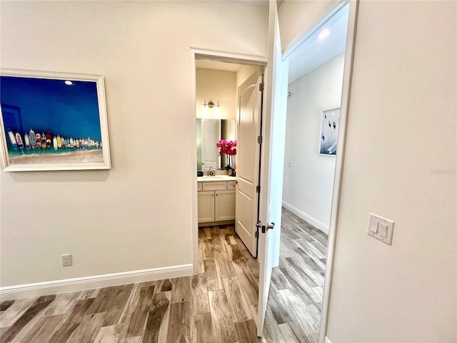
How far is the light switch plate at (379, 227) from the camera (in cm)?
90.6
